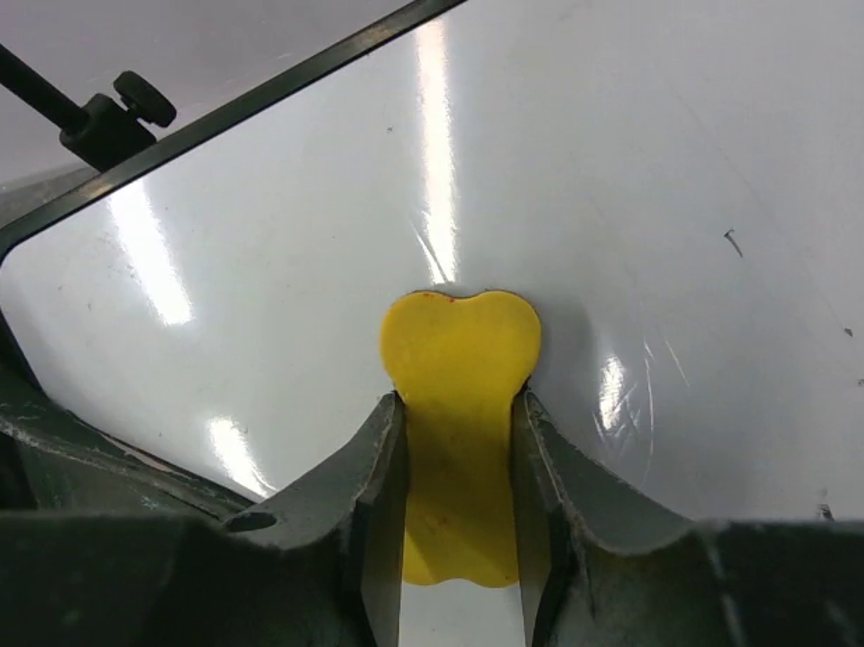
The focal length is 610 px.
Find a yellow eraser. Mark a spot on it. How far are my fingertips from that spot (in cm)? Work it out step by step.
Where the fingertips would meet: pixel (462, 406), depth ≈ 15.0 cm
Yellow eraser: pixel (461, 343), depth ≈ 13.4 cm
Forward = object depth - fingertip depth = 13.4 - 15.0 = -1.6 cm
Right of the fingertips ≈ 0.0 cm
Down from the fingertips ≈ -1.6 cm
Total distance = √(forward² + right² + down²) = √((-1.6)² + 0.0² + (-1.6)²) = 2.3 cm
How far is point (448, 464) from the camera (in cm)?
13.7
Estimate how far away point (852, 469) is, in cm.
16.7
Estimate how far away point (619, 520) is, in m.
0.074
